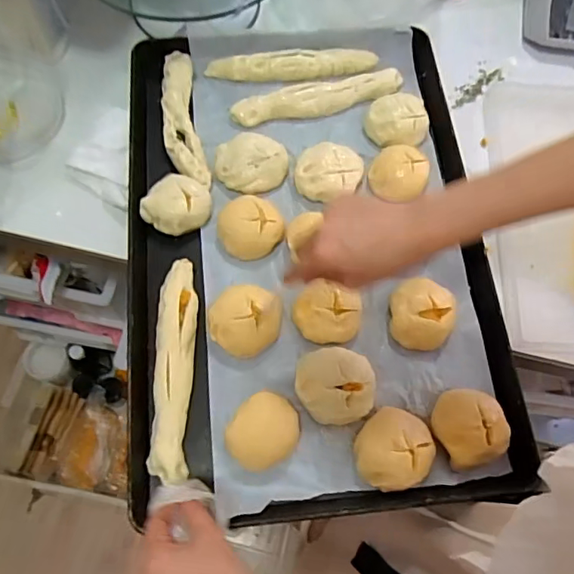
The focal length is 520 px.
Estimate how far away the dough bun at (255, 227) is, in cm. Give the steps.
Edge pixels: (216, 227), (285, 227)
Actual span ≈ 7.8 cm
Apparent span = 285 − 216 = 69 px
Depth = focal length × actual span / apparent span = 520 × 7.8 / 69 = 58.8 cm
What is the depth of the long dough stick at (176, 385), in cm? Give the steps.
Edge pixels: (181, 259), (166, 485)
Actual span ≈ 23.6 cm
Apparent span = √((181 − 166)² + (485 − 259)²) = 226 px
Depth = focal length × actual span / apparent span = 520 × 23.6 / 226 = 54.3 cm
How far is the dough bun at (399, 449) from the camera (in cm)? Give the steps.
Edge pixels: (390, 406), (390, 491)
Actual span ≈ 8.4 cm
Apparent span = 491 − 406 = 85 px
Depth = focal length × actual span / apparent span = 520 × 8.4 / 85 = 51.4 cm
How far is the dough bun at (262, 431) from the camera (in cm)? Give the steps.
Edge pixels: (262, 391), (262, 470)
Actual span ≈ 7.9 cm
Apparent span = 470 − 391 = 79 px
Depth = focal length × actual span / apparent span = 520 × 7.9 / 79 = 52.0 cm
